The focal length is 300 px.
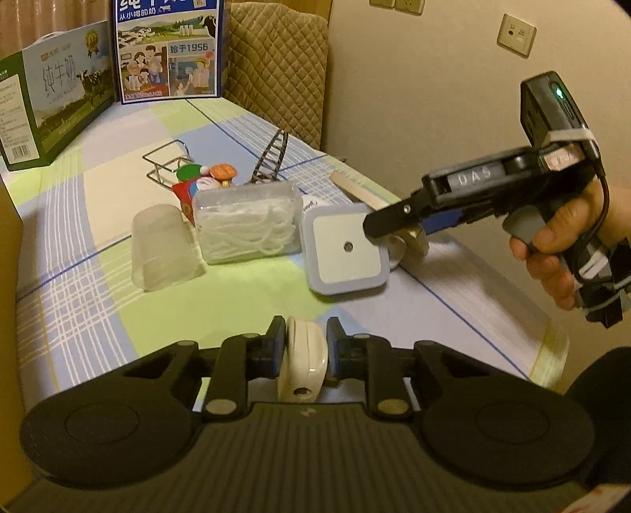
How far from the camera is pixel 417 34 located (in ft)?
1.896

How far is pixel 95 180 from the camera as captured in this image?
0.985 ft

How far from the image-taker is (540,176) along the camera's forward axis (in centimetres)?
13.3

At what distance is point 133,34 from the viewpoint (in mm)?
370

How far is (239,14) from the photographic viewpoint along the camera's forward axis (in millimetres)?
505

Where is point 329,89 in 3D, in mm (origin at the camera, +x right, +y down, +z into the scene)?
(72, -536, 875)

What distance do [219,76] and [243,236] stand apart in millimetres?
424

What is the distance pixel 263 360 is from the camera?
96 mm

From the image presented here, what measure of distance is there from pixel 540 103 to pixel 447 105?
0.599m

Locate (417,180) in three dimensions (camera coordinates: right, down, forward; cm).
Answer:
(32.5, -20.8, 81.4)

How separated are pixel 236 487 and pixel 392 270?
9.34 inches

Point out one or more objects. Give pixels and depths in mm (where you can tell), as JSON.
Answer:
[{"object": "checked tablecloth", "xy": [99, 276], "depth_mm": 212}, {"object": "frosted cup", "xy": [164, 247]}, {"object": "square night light", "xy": [344, 251], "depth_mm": 213}, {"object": "wire holder", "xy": [168, 162]}, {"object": "dark ladder-shaped rack", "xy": [272, 156]}]

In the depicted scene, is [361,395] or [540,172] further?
[361,395]

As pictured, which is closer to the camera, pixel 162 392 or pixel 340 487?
pixel 340 487

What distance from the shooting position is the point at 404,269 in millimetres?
260

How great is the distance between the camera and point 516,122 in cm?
51.8

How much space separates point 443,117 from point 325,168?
0.508 metres

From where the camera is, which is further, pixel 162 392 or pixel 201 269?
pixel 201 269
